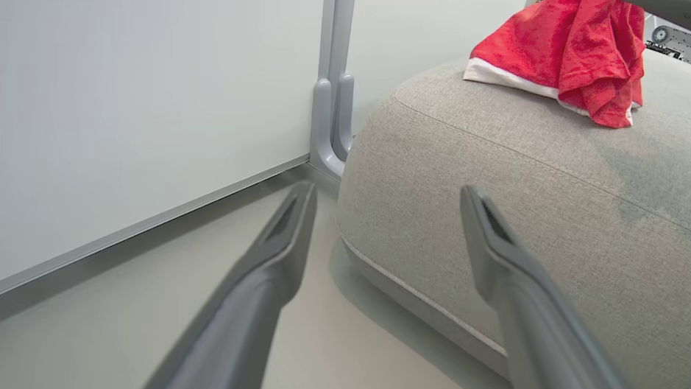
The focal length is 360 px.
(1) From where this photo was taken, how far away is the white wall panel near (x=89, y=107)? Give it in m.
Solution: 0.424 metres
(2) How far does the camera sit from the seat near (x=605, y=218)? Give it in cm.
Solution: 29.8 centimetres
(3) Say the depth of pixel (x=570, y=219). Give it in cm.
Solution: 31.2 centimetres
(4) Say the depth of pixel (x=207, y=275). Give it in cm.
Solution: 57.7 centimetres
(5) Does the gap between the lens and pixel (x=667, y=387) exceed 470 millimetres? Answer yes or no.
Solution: no
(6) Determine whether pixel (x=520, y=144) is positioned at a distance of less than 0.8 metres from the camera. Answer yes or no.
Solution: yes
